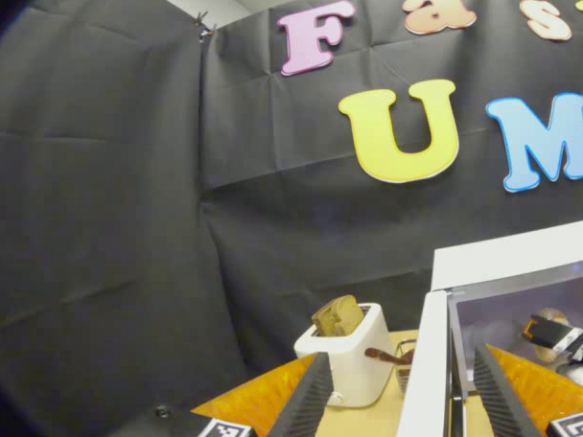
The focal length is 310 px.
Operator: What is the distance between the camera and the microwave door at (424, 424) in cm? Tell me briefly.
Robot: Estimated at 14.8cm.
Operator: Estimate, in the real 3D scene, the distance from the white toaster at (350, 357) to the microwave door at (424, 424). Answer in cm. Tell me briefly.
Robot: Somewhere around 33.0cm.
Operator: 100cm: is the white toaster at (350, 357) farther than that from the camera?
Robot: no
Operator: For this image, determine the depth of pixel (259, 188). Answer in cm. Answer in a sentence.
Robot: Pixel (259, 188) sits about 92.2cm away.
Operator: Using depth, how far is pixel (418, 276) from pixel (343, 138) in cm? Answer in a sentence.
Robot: They're about 50.3cm apart.
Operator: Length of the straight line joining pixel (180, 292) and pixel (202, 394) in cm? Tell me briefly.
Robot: Looks like 33.3cm.
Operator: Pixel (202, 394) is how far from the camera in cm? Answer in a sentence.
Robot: Its depth is about 72.5cm.
